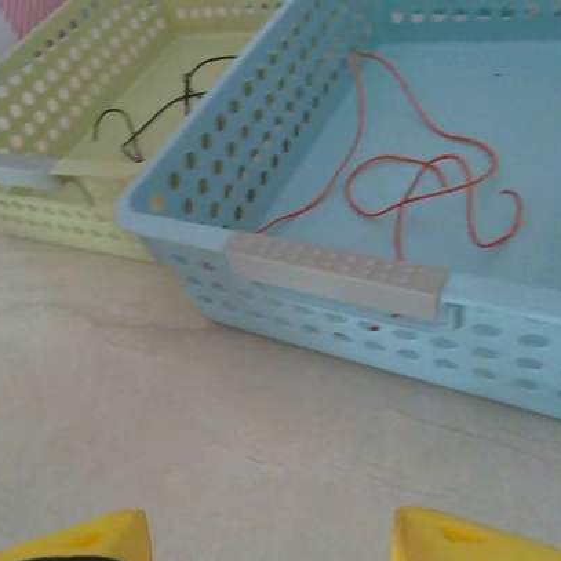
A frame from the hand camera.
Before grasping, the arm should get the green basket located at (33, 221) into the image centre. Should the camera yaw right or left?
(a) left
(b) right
(a)
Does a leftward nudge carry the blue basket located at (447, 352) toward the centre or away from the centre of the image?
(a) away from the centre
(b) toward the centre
(b)
